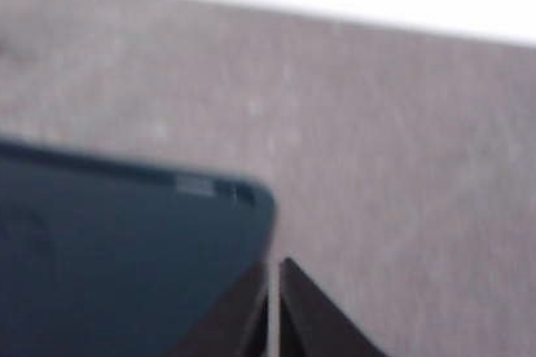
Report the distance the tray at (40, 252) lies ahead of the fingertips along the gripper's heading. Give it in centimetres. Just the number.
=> 16.3
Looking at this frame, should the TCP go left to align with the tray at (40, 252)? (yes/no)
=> yes
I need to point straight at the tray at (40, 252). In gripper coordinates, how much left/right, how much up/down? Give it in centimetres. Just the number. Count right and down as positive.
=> [-12.2, 9.8]
